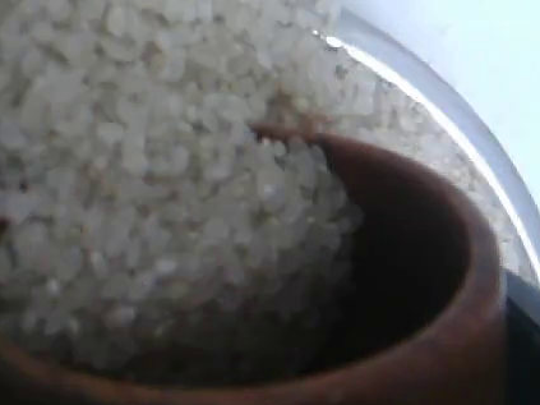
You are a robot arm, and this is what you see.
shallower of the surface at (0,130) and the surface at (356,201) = surface at (0,130)
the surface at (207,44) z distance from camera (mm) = 107
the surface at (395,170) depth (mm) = 108
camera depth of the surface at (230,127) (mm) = 108
